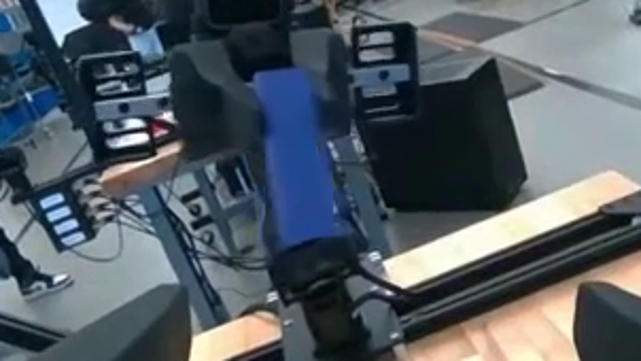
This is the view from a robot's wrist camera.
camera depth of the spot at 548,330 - 64.4 cm
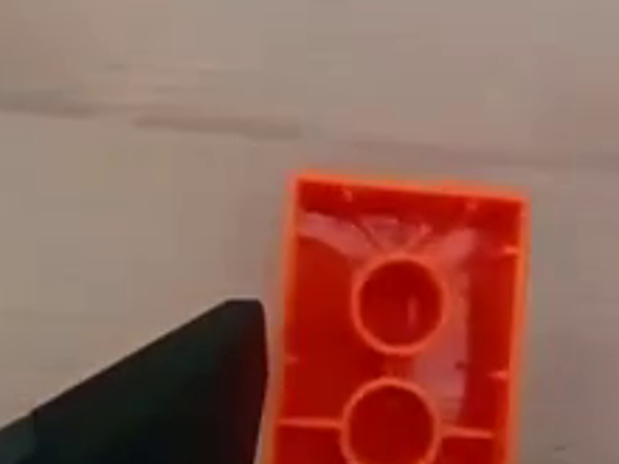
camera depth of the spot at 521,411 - 13.4 cm
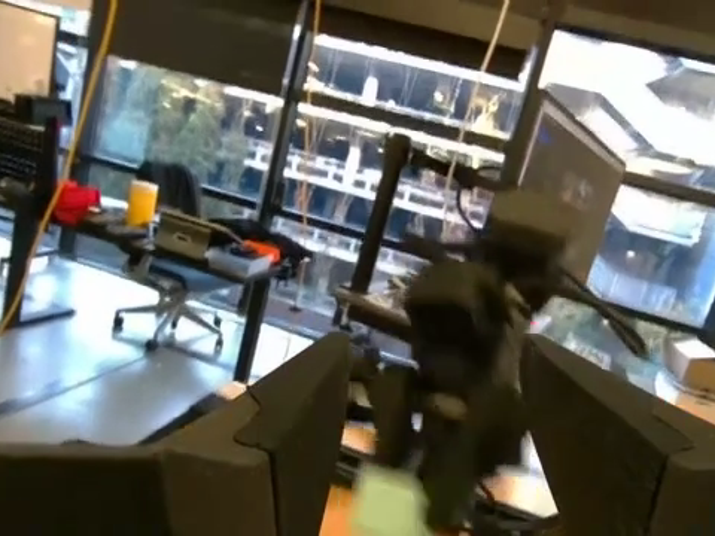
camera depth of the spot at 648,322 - 325.5 cm
